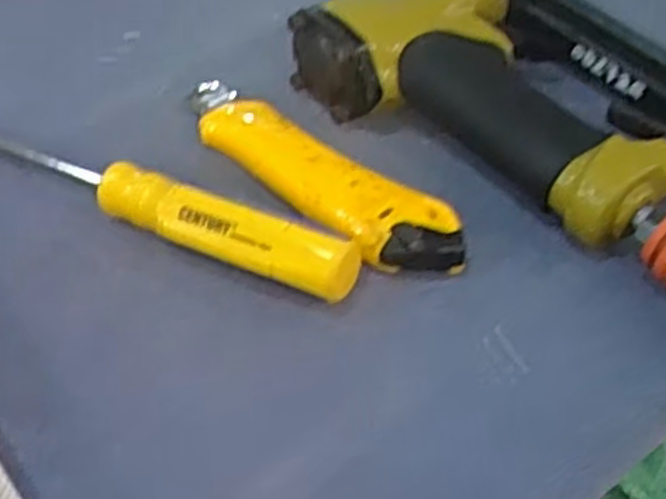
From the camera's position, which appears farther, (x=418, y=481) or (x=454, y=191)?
(x=454, y=191)

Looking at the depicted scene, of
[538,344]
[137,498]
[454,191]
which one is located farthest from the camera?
[454,191]

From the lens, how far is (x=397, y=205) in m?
0.35

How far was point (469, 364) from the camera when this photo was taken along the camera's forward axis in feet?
1.05

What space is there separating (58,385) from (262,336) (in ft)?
0.25

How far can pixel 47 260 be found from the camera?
362 millimetres

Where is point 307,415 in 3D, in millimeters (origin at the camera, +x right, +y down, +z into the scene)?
(-9, 60, 313)

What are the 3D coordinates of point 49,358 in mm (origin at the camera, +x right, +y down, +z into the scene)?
(-105, 41, 331)

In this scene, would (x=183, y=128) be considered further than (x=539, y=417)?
Yes

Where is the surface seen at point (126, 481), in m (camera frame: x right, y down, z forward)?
(-0.070, 0.079, 0.297)

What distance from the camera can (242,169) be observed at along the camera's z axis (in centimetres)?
38.3

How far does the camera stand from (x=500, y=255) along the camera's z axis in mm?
349

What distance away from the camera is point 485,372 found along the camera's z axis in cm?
31.9

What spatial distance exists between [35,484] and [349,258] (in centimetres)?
13.4

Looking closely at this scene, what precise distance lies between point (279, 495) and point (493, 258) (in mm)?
128

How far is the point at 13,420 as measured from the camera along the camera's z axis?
12.32 inches

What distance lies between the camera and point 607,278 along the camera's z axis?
0.34 m

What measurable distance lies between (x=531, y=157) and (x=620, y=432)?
132 millimetres

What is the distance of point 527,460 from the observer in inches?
11.67

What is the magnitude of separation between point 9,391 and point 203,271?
3.33 inches

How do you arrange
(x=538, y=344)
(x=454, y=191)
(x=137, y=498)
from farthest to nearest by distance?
1. (x=454, y=191)
2. (x=538, y=344)
3. (x=137, y=498)

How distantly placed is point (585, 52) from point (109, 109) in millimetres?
228
